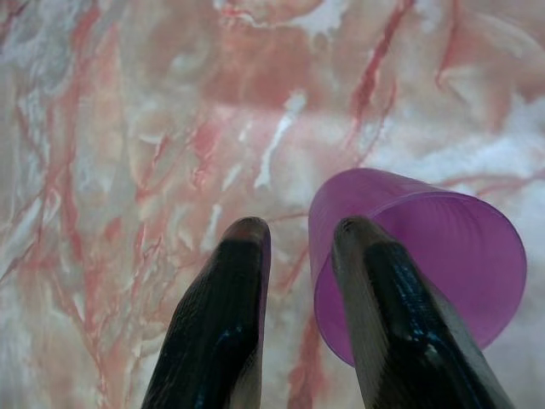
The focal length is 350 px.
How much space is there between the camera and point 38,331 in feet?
1.22

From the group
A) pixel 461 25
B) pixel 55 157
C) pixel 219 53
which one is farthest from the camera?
pixel 55 157

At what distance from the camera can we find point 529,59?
0.18 meters

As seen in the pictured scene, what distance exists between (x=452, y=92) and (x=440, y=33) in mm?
39

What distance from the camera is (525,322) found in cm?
16.2

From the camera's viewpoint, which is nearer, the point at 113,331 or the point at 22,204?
the point at 113,331

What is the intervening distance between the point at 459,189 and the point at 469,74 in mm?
66

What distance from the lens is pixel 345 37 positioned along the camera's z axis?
236 millimetres

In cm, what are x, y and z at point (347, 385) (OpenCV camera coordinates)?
(4.1, 10.5, 20.1)

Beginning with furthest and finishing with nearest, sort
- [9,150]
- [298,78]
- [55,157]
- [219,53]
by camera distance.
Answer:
[9,150], [55,157], [219,53], [298,78]

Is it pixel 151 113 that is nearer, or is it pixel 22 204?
pixel 151 113

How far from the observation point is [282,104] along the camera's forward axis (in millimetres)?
254

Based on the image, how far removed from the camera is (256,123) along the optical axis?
0.26 m

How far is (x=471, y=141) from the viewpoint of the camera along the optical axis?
0.615 ft

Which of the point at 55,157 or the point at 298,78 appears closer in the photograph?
the point at 298,78

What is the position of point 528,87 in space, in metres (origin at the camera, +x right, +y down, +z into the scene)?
(0.130, -0.061, 0.178)

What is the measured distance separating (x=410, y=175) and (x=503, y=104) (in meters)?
0.06

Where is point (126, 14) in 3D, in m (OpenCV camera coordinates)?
(-0.164, -0.207, 0.375)

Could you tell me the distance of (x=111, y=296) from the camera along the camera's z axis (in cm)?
31.8

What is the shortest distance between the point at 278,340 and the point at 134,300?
147 millimetres

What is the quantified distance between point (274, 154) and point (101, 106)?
0.23 meters

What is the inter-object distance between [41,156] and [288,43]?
350 millimetres

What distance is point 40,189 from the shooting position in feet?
1.36
